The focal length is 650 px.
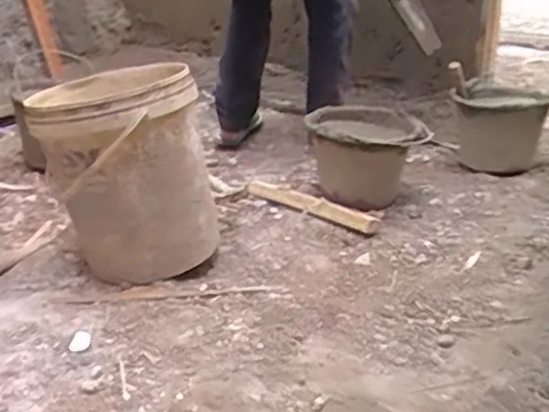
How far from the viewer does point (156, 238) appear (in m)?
1.22

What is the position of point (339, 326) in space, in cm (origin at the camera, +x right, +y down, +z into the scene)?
(11.6, 21.4, 115.9)

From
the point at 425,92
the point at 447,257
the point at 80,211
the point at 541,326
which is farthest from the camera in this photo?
the point at 425,92

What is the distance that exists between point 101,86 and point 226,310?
57.0cm

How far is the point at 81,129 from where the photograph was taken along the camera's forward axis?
3.755 ft

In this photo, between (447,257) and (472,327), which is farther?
(447,257)

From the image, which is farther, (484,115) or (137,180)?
(484,115)

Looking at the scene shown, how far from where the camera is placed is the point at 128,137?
116.3 centimetres

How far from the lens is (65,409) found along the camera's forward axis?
956 millimetres

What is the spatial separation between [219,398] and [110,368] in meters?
0.19

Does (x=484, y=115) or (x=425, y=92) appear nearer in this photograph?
(x=484, y=115)

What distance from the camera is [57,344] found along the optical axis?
1090 mm

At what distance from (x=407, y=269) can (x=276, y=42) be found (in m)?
1.39

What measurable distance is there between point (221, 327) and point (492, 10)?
1526 millimetres

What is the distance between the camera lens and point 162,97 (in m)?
1.17

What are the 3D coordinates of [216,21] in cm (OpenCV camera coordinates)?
(-23.9, -76.7, 274.6)

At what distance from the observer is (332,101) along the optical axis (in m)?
1.77

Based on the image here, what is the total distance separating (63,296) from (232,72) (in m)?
0.95

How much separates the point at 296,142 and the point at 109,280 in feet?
3.13

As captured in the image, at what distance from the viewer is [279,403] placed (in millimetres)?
959

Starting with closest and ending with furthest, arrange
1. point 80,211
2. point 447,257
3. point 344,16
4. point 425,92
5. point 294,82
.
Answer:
1. point 80,211
2. point 447,257
3. point 344,16
4. point 425,92
5. point 294,82

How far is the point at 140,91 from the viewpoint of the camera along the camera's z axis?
3.783ft

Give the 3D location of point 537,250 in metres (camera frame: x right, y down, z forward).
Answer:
(0.558, 0.095, 1.365)
